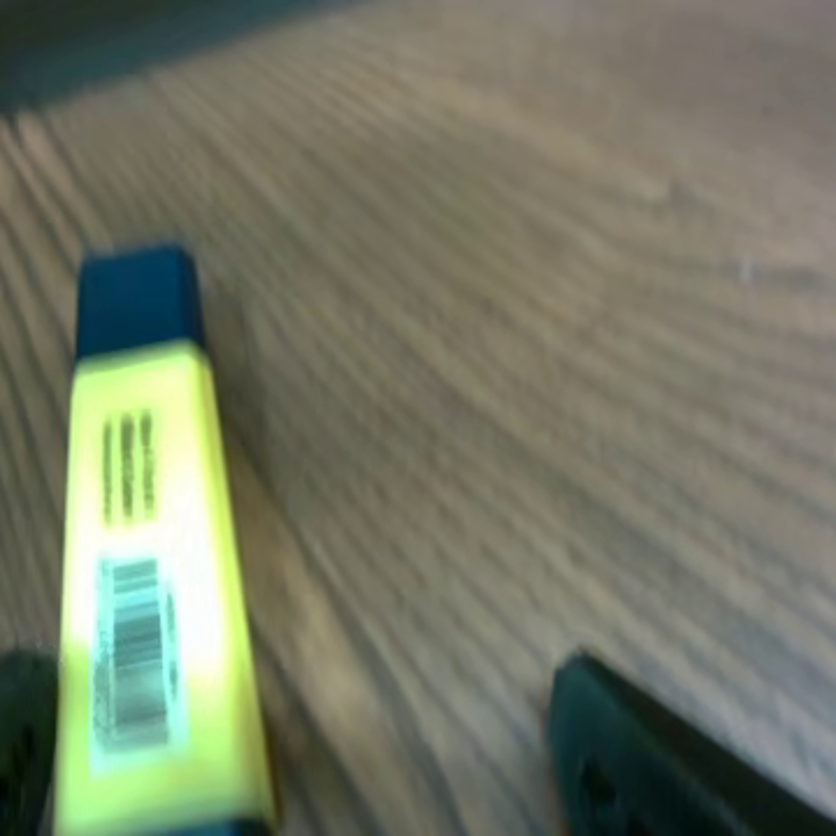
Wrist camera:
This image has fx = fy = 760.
Input: Scrolling through this picture from its upper end, which of the black barcode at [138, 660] or the dark cap at [138, 286] do you come across first?
Output: the dark cap
Input: If the black barcode were picked up and set down right beside the dark cap at [138, 286], would it have moved mostly toward the camera or away from the camera?
Output: away from the camera
Input: Relative to the dark cap at [138, 286], is steering to the right a move away from or toward it?
Output: away from
Input: If someone wrongly assumed the dark cap at [138, 286] and the black barcode were equally far from the camera, would they overestimate or underestimate how big the dark cap at [138, 286] is compared with the black barcode?
Output: underestimate
